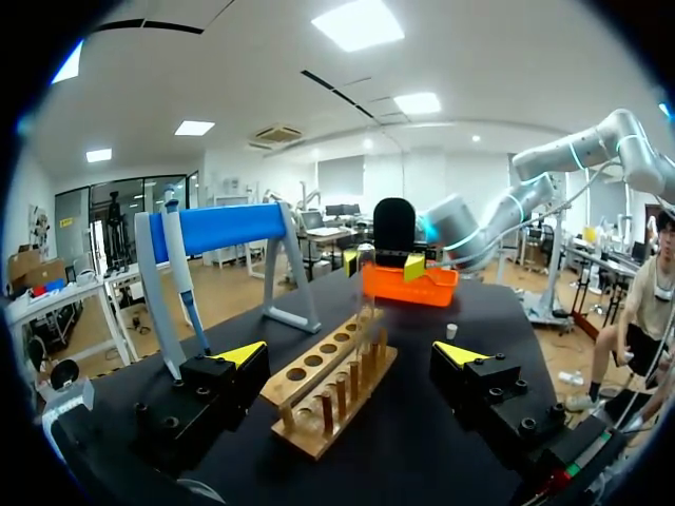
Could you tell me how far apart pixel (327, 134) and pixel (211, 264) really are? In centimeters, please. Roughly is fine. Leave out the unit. 372
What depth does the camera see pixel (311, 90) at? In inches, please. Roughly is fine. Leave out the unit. 86
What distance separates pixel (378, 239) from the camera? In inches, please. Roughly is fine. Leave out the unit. 14
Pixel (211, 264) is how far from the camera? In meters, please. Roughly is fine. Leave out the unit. 4.30
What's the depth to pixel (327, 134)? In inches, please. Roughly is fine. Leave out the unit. 158
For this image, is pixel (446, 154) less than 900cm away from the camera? yes
